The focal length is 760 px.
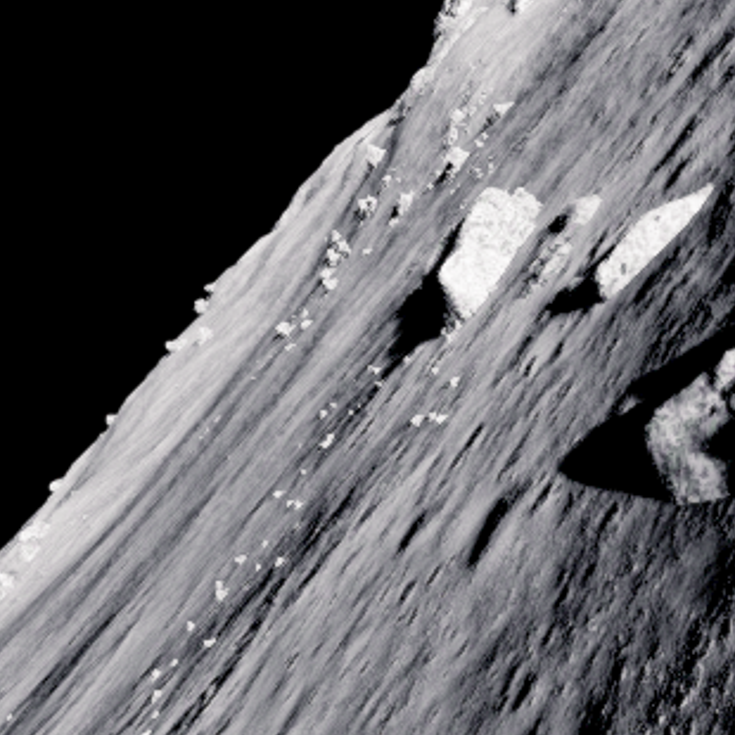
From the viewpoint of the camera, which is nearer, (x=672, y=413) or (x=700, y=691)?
(x=700, y=691)

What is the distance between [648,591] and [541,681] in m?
1.75

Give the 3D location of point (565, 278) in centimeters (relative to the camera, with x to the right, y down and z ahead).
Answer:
(509, -229, 1861)

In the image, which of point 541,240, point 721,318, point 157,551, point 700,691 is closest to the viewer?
point 700,691

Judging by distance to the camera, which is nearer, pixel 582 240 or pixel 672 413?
pixel 672 413

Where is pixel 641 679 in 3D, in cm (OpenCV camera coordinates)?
(273, 302, 749)

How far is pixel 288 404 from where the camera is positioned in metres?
44.9

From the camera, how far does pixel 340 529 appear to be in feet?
65.6

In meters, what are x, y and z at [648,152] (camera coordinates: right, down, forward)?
(8.12, -6.20, 20.27)

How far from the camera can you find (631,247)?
48.8 feet

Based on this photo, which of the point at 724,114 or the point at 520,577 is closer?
the point at 520,577

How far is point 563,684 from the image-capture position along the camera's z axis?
28.3ft

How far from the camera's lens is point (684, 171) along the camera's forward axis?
16.5 metres

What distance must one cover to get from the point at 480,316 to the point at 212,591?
41.3 feet

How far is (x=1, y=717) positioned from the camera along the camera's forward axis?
46.3 meters

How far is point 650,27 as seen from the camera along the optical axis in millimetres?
33693

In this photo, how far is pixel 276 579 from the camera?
857 inches

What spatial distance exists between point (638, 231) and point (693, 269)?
7.86 ft

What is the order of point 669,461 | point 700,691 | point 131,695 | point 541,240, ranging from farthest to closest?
point 131,695 → point 541,240 → point 669,461 → point 700,691

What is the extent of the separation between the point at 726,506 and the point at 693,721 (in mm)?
2273

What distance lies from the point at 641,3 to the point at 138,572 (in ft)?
139

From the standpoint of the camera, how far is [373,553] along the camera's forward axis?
16874 millimetres

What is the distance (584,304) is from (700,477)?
8400 millimetres
